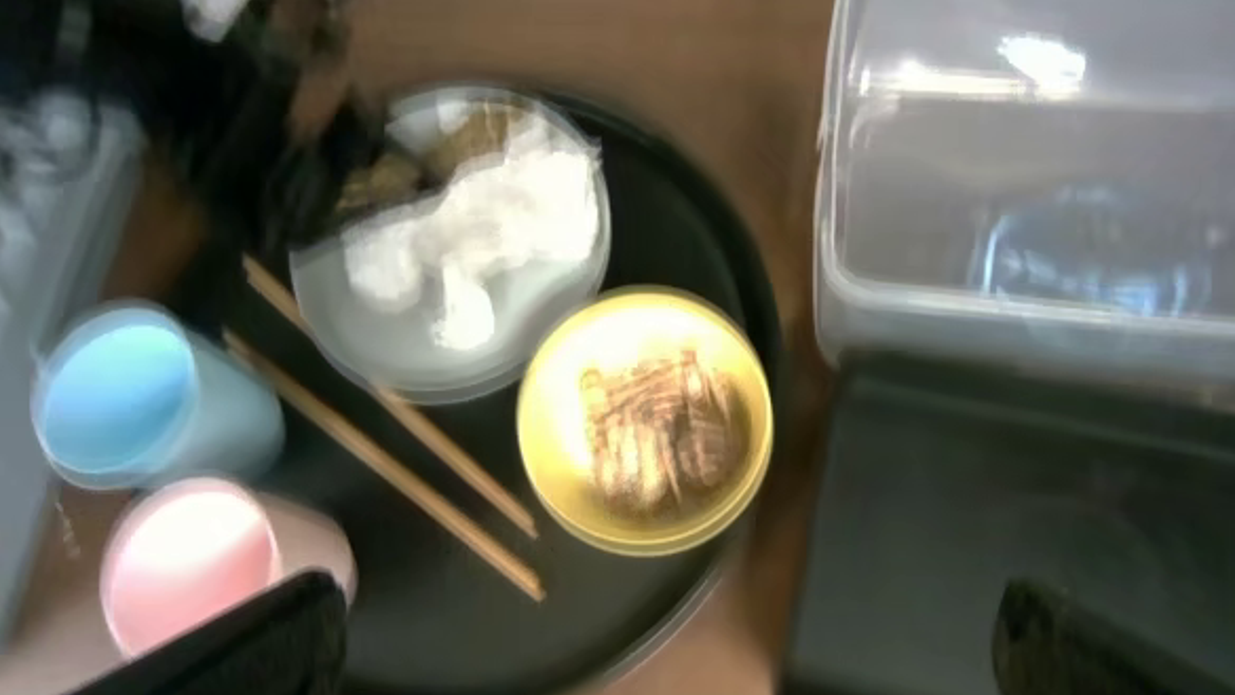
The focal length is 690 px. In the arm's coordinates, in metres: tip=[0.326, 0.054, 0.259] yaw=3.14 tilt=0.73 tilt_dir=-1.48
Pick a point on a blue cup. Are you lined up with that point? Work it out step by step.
Blue cup: pixel (157, 412)
Going straight down, the gripper lands at: (711, 583)
Offset right in the picture ≈ -0.277 m
Offset up in the picture ≈ 0.080 m
Picture right, in the arm's axes = (cos(yaw), sin(yaw)) = (cos(3.14), sin(3.14)) = (-1.000, 0.002)
Picture up, in the arm's axes = (-sin(yaw), cos(yaw)) = (-0.002, -1.000)
Move = offset right × picture right + offset up × picture up = -0.277 × (-1.000, 0.002) + 0.080 × (-0.002, -1.000) = (0.277, -0.081) m
Target = tip + move = (0.326, 0.054) + (0.277, -0.081) = (0.603, -0.027) m
Distance to move = √(0.277² + (-0.081)²) = 0.289 m
Lined up (within 0.02 m)? 0.289 ≥ 0.02, so no
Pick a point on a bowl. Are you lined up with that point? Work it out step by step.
Bowl: pixel (644, 317)
Going straight down, the gripper lands at: (711, 583)
Offset right in the picture ≈ -0.031 m
Offset up in the picture ≈ 0.128 m
Picture right, in the arm's axes = (cos(yaw), sin(yaw)) = (cos(3.14), sin(3.14)) = (-1.000, 0.002)
Picture up, in the arm's axes = (-sin(yaw), cos(yaw)) = (-0.002, -1.000)
Move = offset right × picture right + offset up × picture up = -0.031 × (-1.000, 0.002) + 0.128 × (-0.002, -1.000) = (0.031, -0.128) m
Target = tip + move = (0.326, 0.054) + (0.031, -0.128) = (0.357, -0.074) m
Distance to move = √(0.031² + (-0.128)²) = 0.132 m
Lined up (within 0.02 m)? 0.132 ≥ 0.02, so no
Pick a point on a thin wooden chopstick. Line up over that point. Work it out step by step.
Thin wooden chopstick: pixel (326, 419)
Going straight down, the gripper lands at: (711, 583)
Offset right in the picture ≈ -0.215 m
Offset up in the picture ≈ 0.086 m
Picture right, in the arm's axes = (cos(yaw), sin(yaw)) = (cos(3.14), sin(3.14)) = (-1.000, 0.002)
Picture up, in the arm's axes = (-sin(yaw), cos(yaw)) = (-0.002, -1.000)
Move = offset right × picture right + offset up × picture up = -0.215 × (-1.000, 0.002) + 0.086 × (-0.002, -1.000) = (0.215, -0.086) m
Target = tip + move = (0.326, 0.054) + (0.215, -0.086) = (0.541, -0.032) m
Distance to move = √(0.215² + (-0.086)²) = 0.232 m
Lined up to begin with (within 0.02 m)? 0.232 ≥ 0.02, so no
